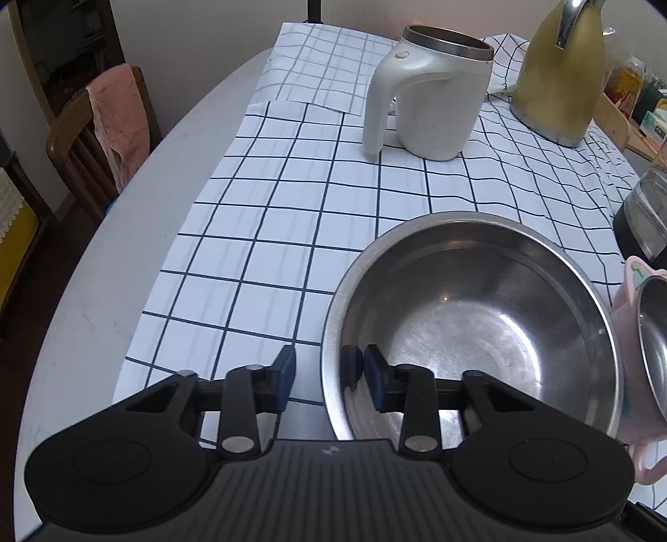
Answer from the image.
How far from the camera would you say the checked cloth at (259, 234) is in meters?
0.249m.
Between the white mug at (434, 100) and the pink towel at (119, 121), which is further from where the shot was taken?
The pink towel.
Where along the depth axis is the point at (175, 484), counting from the camera in meters?
0.043m.
What's the as-the-crow-flies distance from the checked cloth at (259, 234) to the pink towel at (119, 121) in meters?
0.749m.
I want to know how far the point at (165, 319) is from the camera. (Unit: meters)
0.207m.
